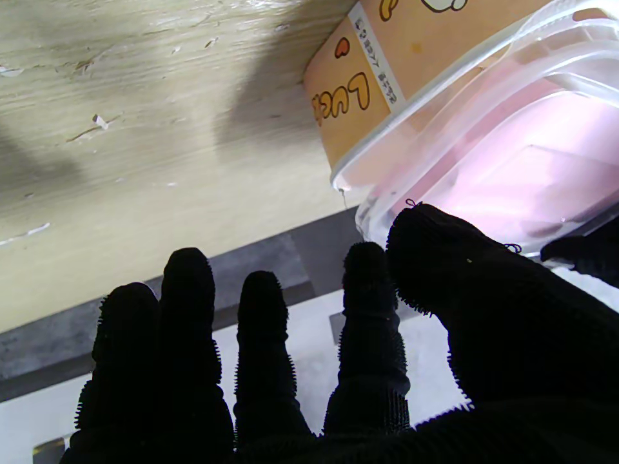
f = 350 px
camera range to pixel (293,254) = 0.475 m
pixel (369,26) or pixel (269,146) nearer camera = pixel (369,26)
pixel (314,212) farther than pixel (0,80) by = 0.338 m
